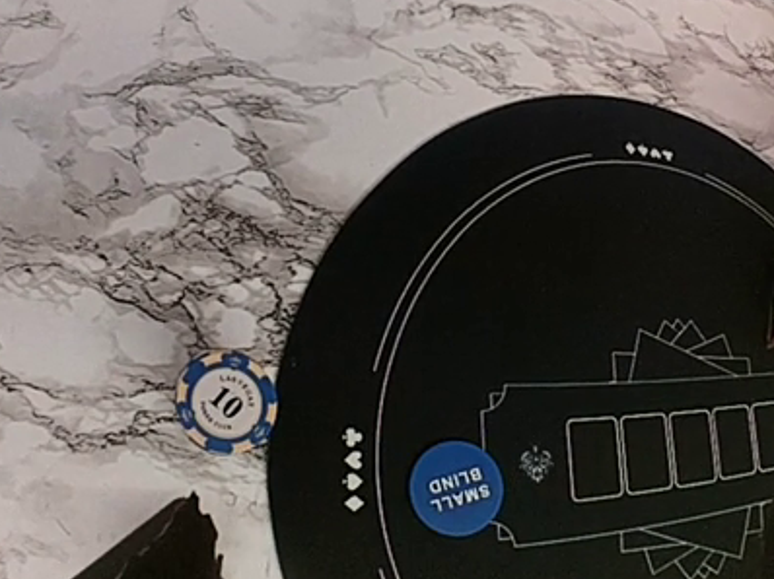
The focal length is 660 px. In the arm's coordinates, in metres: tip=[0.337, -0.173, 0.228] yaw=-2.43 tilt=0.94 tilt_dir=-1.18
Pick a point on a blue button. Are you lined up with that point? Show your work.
Blue button: at (457, 480)
Spot straight below the gripper: (304, 507)
Offset right in the image: about 0.075 m
Offset up in the image: about 0.016 m
Image right, in the arm's axes = (cos(yaw), sin(yaw)) = (cos(-2.43), sin(-2.43)) = (-0.757, -0.653)
Image up, in the arm's axes = (-sin(yaw), cos(yaw)) = (0.653, -0.757)
Move = offset right * image right + offset up * image up = 0.075 * (-0.757, -0.653) + 0.016 * (0.653, -0.757) = (-0.046, -0.061) m
Goal = tip + move = (0.337, -0.173) + (-0.046, -0.061) = (0.291, -0.234) m
Length of the move = sqrt((-0.046)^2 + (-0.061)^2) = 0.076 m
Lined up (within 0.02 m)? 0.076 >= 0.02, so no
